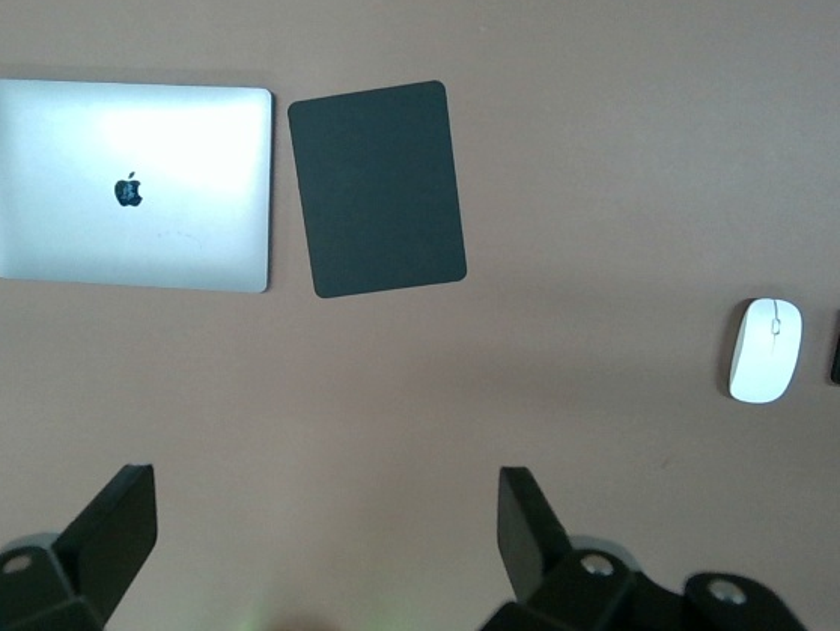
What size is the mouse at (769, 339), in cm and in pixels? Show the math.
Physical size ≈ 11.1 cm
Edge pixels: (754, 402), (779, 300)
Size in pixels = √((779 - 754)² + (402 - 300)²) = 105 px
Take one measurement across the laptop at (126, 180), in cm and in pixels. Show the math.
Physical size ≈ 21.0 cm
Edge pixels: (123, 284), (130, 84)
Size in pixels = √((130 - 123)² + (284 - 84)²) = 200 px
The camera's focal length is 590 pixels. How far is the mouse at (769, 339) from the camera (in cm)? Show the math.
Distance from the camera = focal length · physical size / size in pixels = 590 · 11.1 / 105 = 62.4 cm
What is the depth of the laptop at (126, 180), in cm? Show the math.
Distance from the camera = focal length · physical size / size in pixels = 590 · 21.0 / 200 = 62.0 cm
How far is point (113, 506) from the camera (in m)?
0.126
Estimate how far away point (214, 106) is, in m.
0.597
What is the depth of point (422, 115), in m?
0.599
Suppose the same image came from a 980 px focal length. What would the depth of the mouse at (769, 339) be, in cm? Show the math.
Distance from the camera = focal length · physical size / size in pixels = 980 · 11.1 / 105 = 103.6 cm
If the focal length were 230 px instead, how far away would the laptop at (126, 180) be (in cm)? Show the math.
Distance from the camera = focal length · physical size / size in pixels = 230 · 21.0 / 200 = 24.1 cm
